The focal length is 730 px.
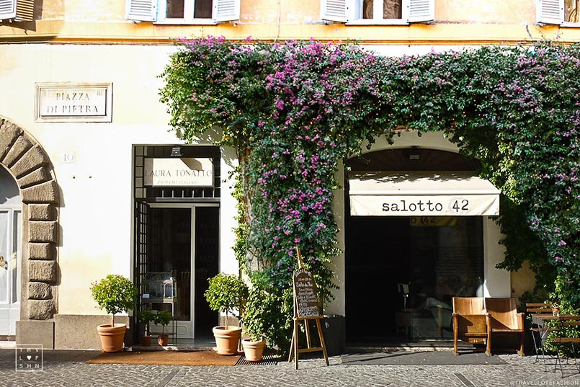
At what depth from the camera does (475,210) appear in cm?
1059

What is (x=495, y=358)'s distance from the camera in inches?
421

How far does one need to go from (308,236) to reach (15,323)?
4.90 meters

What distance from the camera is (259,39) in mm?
11508

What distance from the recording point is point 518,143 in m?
10.7

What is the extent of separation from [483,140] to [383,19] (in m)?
2.54

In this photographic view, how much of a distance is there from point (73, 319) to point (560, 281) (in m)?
7.36

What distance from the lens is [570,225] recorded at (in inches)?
417

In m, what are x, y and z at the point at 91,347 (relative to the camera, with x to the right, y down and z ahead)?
(-3.04, 2.36, 11.23)

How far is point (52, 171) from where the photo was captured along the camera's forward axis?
11.5 m

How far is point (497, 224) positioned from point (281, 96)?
13.1 feet

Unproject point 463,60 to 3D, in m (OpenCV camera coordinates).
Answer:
(2.57, -1.96, 10.83)

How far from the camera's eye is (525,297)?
11.4m

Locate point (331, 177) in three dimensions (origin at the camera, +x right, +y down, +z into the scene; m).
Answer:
(0.63, -0.24, 10.97)

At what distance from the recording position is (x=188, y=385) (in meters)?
8.95

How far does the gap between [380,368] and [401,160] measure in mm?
3614

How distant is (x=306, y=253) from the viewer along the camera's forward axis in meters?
10.8

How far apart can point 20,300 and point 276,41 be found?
18.7ft
